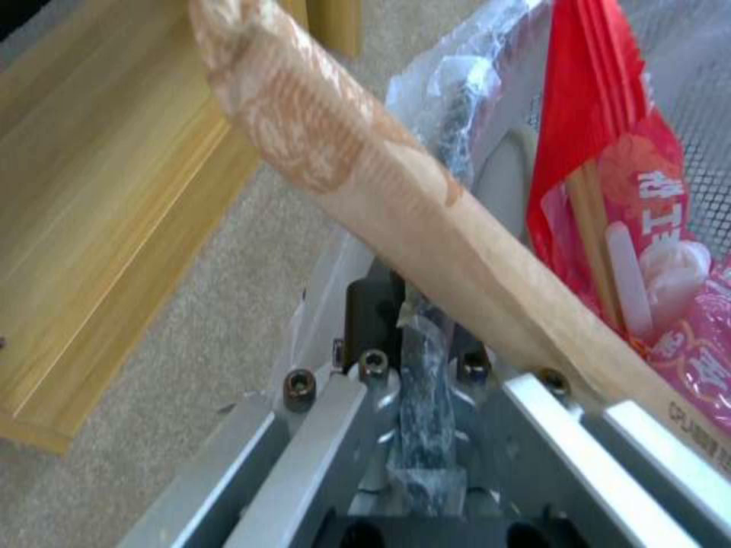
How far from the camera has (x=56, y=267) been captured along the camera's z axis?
1.498 feet

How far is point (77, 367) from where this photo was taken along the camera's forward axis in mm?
441

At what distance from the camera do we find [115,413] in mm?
483

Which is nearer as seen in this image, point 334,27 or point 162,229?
point 162,229

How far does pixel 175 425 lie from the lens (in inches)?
18.82

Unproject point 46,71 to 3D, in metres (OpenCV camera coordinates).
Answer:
(-0.517, -0.250, 0.597)

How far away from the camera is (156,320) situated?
0.530 m

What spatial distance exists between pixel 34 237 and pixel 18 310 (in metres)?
0.080

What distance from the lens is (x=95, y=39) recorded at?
62.9 cm

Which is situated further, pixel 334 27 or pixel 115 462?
pixel 334 27

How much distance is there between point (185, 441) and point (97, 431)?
4.66 inches

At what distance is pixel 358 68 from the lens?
70.7cm

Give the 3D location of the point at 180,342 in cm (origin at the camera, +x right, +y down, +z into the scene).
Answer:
(-25.8, 6.9, 51.9)

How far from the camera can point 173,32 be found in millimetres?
633

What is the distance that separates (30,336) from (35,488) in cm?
14.6

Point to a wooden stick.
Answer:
[397, 199]

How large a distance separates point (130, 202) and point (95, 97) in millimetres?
190
